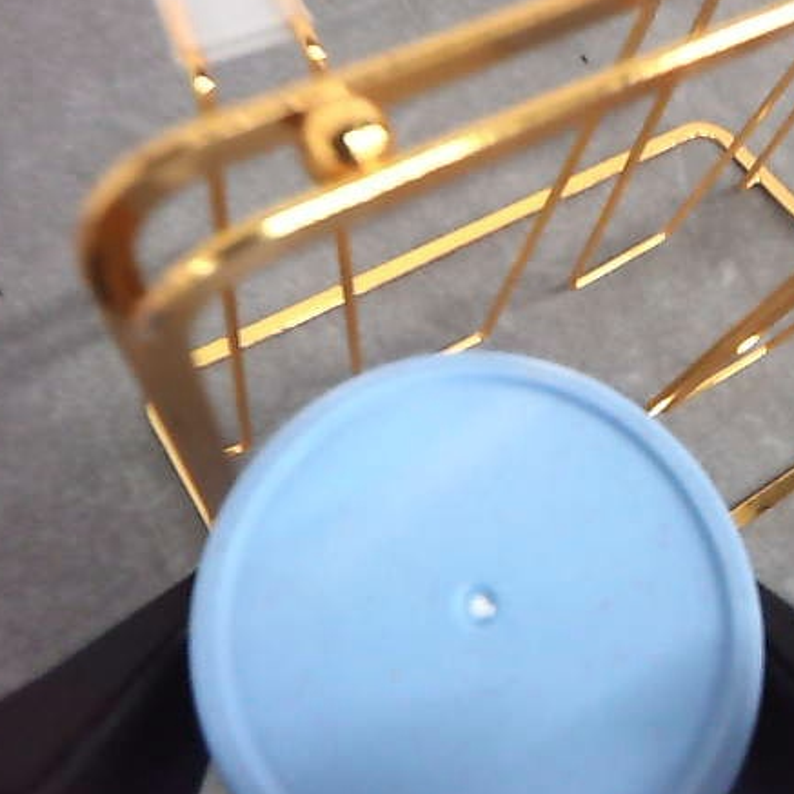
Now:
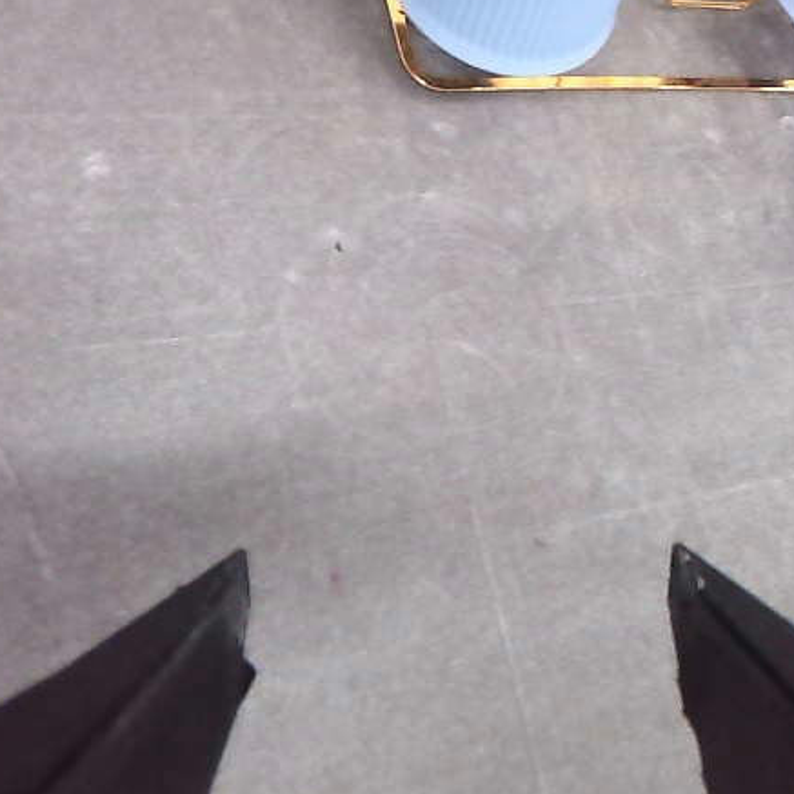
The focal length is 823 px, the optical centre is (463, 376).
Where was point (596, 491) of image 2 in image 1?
out of view
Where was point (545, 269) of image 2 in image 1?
out of view
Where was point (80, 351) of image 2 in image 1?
out of view
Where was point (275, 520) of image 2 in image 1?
out of view
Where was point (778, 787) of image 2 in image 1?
on the gripper
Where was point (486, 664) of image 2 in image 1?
out of view
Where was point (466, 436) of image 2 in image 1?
out of view
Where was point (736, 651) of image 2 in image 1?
on the gripper
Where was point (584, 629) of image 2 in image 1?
out of view
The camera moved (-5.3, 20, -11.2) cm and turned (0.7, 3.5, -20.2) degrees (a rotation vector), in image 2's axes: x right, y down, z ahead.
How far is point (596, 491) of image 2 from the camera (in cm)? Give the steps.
Same point in image 1: out of view, so can't triangulate
Depth ≈ 29.0 cm
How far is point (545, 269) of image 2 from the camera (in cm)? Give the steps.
Same point in image 1: out of view, so can't triangulate
Depth ≈ 31.5 cm
